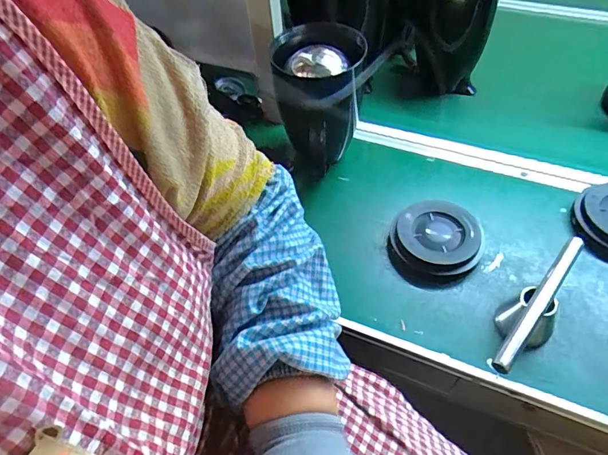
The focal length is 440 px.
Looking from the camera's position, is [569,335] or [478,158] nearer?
[569,335]

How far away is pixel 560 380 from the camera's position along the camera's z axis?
48.3 centimetres

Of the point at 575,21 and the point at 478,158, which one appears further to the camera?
the point at 575,21

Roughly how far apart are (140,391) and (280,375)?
96 millimetres

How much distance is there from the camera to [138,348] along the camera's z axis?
23.7 centimetres

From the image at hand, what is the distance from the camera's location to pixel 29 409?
0.172 m

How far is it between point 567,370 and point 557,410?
4.7cm

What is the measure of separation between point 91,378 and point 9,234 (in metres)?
0.078

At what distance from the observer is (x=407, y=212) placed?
0.624m

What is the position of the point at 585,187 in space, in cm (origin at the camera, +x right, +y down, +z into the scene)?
(41.9, -6.0, 65.4)

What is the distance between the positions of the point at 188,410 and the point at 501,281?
1.455 feet

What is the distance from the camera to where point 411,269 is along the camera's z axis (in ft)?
1.867

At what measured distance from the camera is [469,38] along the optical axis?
2.562ft

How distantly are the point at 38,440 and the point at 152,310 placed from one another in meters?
0.083

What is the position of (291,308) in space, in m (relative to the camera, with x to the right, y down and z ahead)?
(-0.009, 0.060, 0.321)

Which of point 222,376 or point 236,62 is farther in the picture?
point 236,62

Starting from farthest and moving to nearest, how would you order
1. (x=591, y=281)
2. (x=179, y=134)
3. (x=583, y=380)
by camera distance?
(x=591, y=281) > (x=583, y=380) > (x=179, y=134)

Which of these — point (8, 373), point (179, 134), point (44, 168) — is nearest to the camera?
point (8, 373)

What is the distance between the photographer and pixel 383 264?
0.586 metres

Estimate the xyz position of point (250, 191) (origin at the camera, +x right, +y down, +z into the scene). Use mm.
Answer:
(-42, -28, 341)

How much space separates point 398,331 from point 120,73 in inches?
16.27

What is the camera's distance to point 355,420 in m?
0.370

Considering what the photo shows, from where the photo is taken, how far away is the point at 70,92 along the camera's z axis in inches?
7.91
